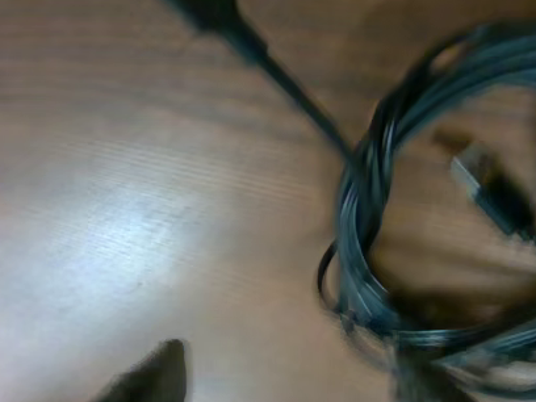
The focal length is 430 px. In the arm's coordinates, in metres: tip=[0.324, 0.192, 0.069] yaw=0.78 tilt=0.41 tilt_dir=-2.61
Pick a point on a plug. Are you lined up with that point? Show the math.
Plug: at (495, 193)
Spot straight below the gripper: (375, 237)
Gap right in the picture ≈ 0.039 m
Gap up in the picture ≈ 0.023 m
Picture right, in the arm's axes = (cos(yaw), sin(yaw)) = (cos(0.78), sin(0.78)) = (0.711, 0.703)
Picture up, in the arm's axes = (-sin(yaw), cos(yaw)) = (-0.703, 0.711)
Move = gap right * picture right + gap up * picture up = 0.039 * (0.711, 0.703) + 0.023 * (-0.703, 0.711) = (0.012, 0.044) m
Target = tip + move = (0.324, 0.192) + (0.012, 0.044) = (0.336, 0.236) m
Distance to move = sqrt(0.012^2 + 0.044^2) = 0.046 m
Lined up (within 0.02 m)? 0.046 >= 0.02, so no
